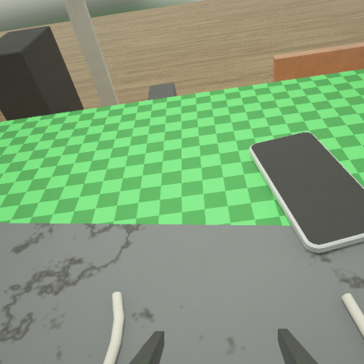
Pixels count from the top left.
hand lateral shift for the phone (centimetres; use signs: + is left): -8.1
gripper advance to level with the phone (centimetres): 12.3
Tool tip up/down in camera frame to the phone: up
